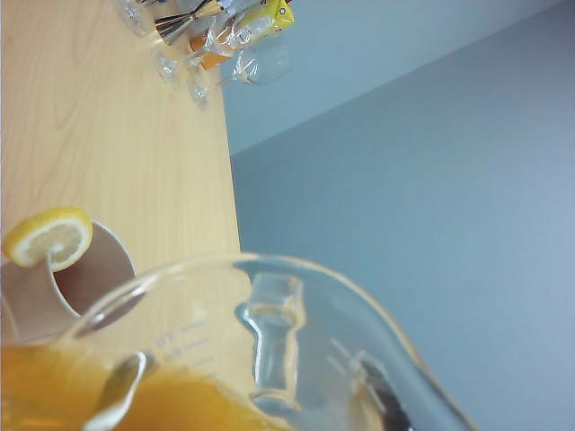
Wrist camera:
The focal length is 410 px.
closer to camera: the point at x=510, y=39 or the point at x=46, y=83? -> point at x=46, y=83
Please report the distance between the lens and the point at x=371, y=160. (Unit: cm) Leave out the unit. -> 191.0
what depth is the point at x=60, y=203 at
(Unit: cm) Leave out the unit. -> 39.1
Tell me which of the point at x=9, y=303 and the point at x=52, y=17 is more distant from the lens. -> point at x=52, y=17
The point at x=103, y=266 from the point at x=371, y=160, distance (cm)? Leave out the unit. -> 170.8
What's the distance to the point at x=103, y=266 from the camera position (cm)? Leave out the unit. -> 30.5
